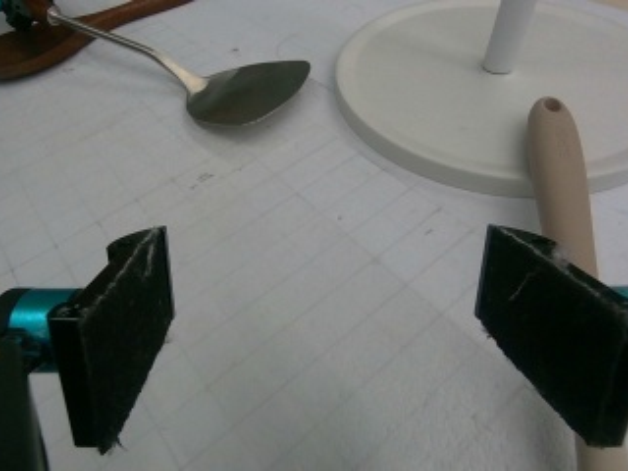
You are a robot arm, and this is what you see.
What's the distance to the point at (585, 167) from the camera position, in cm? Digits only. 22.3
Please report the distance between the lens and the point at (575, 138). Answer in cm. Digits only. 21.4
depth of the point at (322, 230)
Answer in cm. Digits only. 21.8
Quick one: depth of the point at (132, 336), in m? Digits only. 0.076
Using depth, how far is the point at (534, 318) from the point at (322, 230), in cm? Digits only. 13.9
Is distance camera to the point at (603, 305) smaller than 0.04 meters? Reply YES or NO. NO
